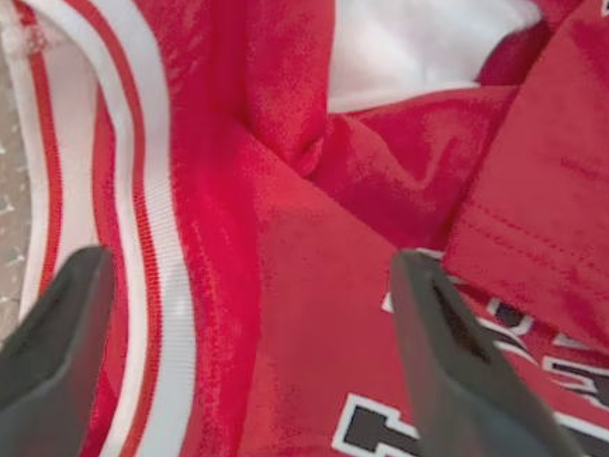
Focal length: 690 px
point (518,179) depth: 18 cm.
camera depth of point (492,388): 8 cm.
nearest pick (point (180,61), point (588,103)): Point (180,61).
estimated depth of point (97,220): 15 cm.
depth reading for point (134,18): 13 cm.
